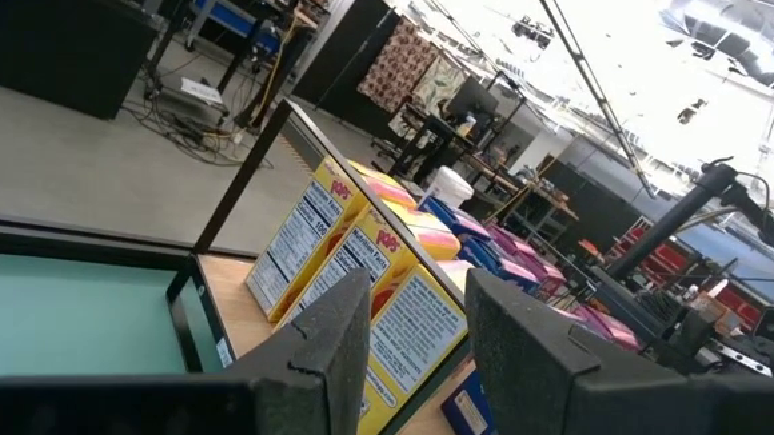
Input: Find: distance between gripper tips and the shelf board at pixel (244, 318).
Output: 22.8 centimeters
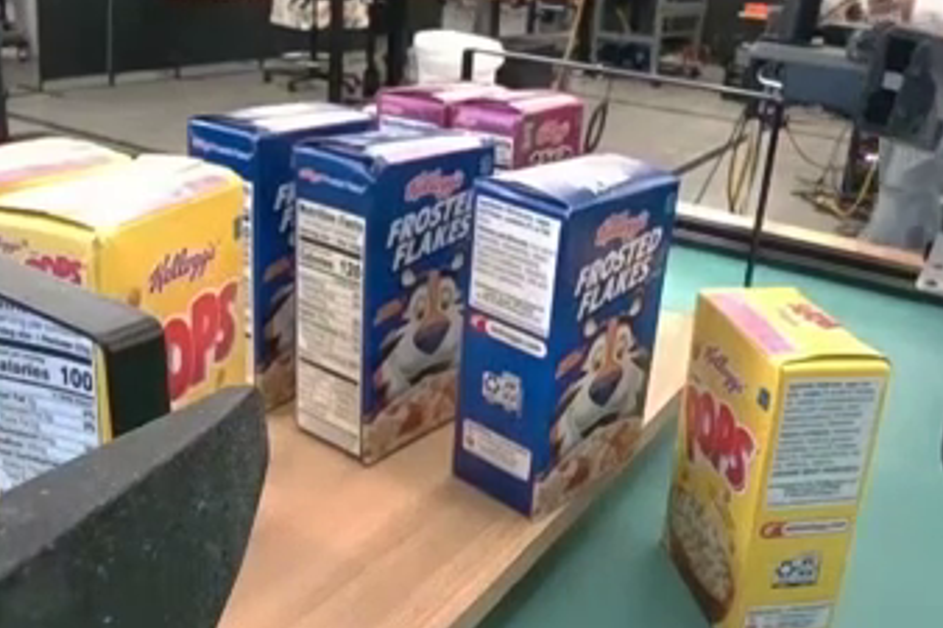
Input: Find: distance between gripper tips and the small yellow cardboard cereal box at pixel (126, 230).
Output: 17.0 centimeters
